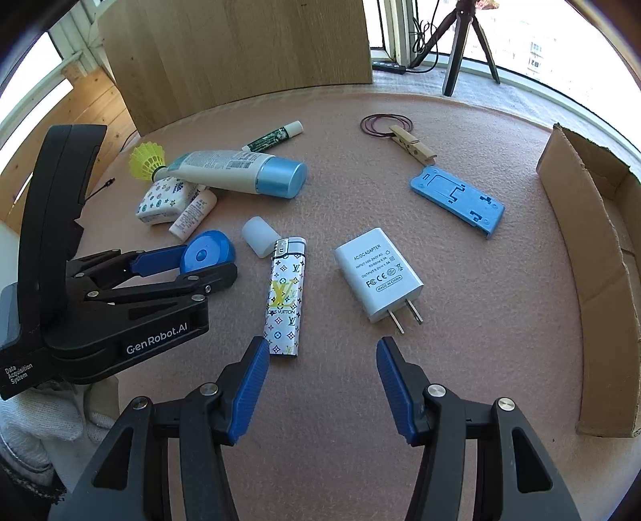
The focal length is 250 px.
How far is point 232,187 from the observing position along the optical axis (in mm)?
190

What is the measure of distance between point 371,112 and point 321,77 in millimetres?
140

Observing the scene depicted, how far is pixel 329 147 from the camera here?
223 mm

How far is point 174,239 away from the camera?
0.21 m

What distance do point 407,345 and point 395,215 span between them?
3.73 inches

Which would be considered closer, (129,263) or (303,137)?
(129,263)

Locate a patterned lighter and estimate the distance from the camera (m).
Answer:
(285, 293), 0.154 m

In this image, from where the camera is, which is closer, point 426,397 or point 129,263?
point 426,397

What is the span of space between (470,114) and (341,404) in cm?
34.2

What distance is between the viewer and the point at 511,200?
16.0 centimetres

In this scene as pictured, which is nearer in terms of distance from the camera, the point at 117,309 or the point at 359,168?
the point at 117,309

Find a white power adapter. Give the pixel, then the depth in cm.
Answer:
(379, 275), 13.4 cm

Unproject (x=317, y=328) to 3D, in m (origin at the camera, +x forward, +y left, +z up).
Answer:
(0.152, 0.003, -0.031)

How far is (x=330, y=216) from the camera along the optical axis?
0.18 metres

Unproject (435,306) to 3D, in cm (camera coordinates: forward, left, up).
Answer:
(14.2, -7.1, -1.8)

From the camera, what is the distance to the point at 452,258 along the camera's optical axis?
0.500ft

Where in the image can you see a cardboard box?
(593, 257)

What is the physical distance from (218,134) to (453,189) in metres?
0.31

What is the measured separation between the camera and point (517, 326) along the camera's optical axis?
0.405 ft

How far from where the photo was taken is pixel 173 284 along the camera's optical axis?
0.12m
